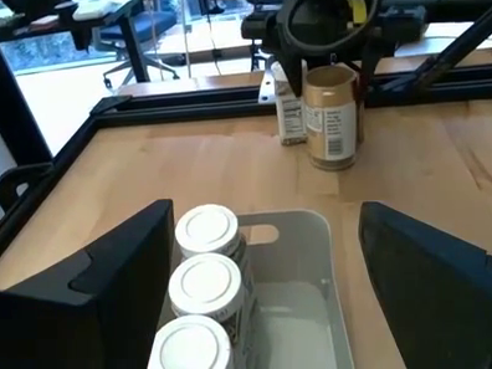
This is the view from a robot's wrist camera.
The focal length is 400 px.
To pick up the tan cylinder at pixel (x=331, y=81), how wide is it across? [inches] Just the number. -> 2.2
How long does the tan cylinder at pixel (x=331, y=81) measure from end to end? [inches] Just the number. -> 4.7
Please tell me whether the jar lid at pixel (x=206, y=230) or the tan cylinder at pixel (x=331, y=81) is farther from the camera. -> tan cylinder
